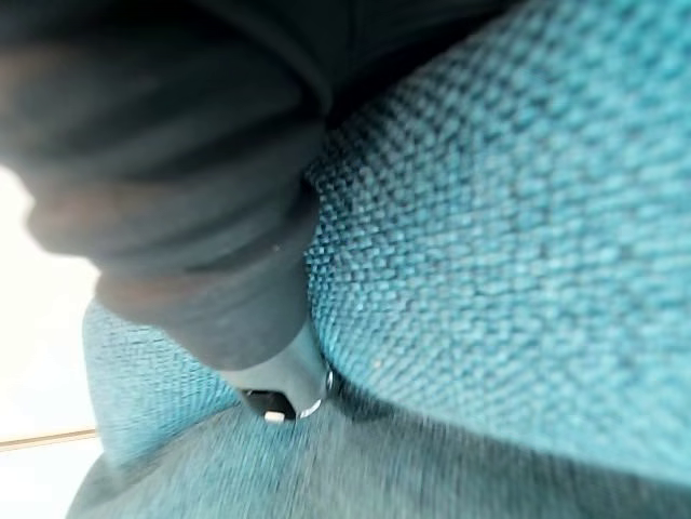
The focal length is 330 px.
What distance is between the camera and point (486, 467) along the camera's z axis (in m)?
0.07

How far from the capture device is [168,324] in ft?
0.21

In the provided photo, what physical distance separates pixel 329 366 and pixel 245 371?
0.086 ft

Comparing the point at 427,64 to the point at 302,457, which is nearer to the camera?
the point at 427,64

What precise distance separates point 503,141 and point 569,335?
37mm

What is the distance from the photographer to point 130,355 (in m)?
0.11

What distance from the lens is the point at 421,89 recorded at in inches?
2.57

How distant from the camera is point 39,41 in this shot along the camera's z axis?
3.6 centimetres

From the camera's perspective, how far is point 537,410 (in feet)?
0.21

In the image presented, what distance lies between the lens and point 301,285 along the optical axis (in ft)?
0.27

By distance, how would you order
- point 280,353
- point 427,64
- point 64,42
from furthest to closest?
1. point 280,353
2. point 427,64
3. point 64,42

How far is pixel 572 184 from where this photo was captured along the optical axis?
0.177ft

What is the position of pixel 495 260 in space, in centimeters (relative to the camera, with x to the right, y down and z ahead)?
(3.1, -0.3, 6.5)

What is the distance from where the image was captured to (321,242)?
9.0cm

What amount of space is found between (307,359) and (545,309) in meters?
0.06

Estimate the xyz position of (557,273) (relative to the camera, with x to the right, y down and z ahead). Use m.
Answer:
(0.039, 0.000, 0.058)

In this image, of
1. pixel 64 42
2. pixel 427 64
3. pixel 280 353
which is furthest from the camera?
pixel 280 353

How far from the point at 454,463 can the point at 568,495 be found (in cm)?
2.3

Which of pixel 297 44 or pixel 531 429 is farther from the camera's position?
pixel 531 429

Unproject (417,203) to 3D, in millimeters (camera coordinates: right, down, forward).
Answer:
(17, -15, 70)

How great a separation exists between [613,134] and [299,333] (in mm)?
75

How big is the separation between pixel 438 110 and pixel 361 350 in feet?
0.20
